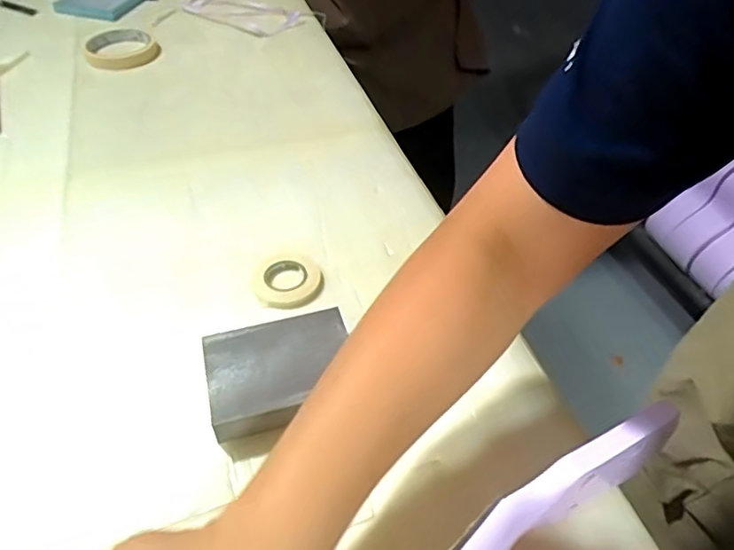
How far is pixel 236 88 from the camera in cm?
66.9

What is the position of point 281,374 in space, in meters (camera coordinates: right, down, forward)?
(-0.056, 0.065, 0.368)

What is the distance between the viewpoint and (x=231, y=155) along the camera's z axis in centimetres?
58.3

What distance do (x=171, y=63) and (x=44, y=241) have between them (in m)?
0.315

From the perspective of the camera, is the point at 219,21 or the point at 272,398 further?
the point at 219,21

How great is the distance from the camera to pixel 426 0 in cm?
100.7

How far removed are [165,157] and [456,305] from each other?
1.293 ft

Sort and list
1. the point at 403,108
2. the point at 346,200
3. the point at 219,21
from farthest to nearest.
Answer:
the point at 403,108, the point at 219,21, the point at 346,200

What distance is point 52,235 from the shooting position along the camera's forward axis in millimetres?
511

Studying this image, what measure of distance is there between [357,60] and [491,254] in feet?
2.758

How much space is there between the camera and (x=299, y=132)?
61.8cm

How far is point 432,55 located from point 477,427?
91.9cm

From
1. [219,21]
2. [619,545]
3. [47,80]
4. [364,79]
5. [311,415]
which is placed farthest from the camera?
[364,79]

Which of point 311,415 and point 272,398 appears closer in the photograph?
point 311,415

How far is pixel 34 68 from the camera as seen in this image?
2.379 ft

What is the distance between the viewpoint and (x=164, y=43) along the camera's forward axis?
743 mm

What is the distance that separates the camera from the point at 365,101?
0.668 m

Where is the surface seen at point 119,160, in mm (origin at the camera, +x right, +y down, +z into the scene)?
(-238, -110, 542)

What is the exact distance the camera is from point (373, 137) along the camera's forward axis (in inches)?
24.18

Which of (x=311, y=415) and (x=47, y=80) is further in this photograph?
(x=47, y=80)

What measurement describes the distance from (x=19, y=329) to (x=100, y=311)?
2.75 inches

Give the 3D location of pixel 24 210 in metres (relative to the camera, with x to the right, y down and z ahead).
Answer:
(-0.315, -0.059, 0.519)

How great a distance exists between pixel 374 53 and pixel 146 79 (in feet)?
1.579
